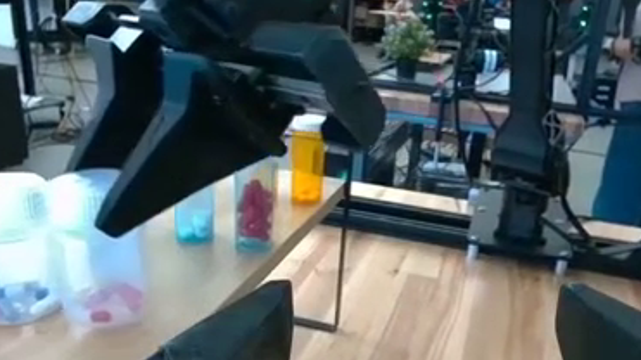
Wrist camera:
A robot ignoring depth compares the image sizes of the yellowish bottle at pixel (306, 141) and the white ribbed cap at pixel (7, 210). Would it overestimate or underestimate the true size of the yellowish bottle at pixel (306, 141) relative to the white ribbed cap at pixel (7, 210)?
Options: underestimate | overestimate
underestimate
Scanning the photo from the right edge inward, does the white ribbed cap at pixel (7, 210) show up later than the yellowish bottle at pixel (306, 141)?
Options: yes | no
yes
Would the yellowish bottle at pixel (306, 141) need a longer hook than the white ribbed cap at pixel (7, 210) to pull it in to the camera?
Options: no | yes
yes
If I put my fingers on the left side of the white ribbed cap at pixel (7, 210), from the camera's view, are they between the white ribbed cap at pixel (7, 210) and the yellowish bottle at pixel (306, 141)?
Options: no | yes
no
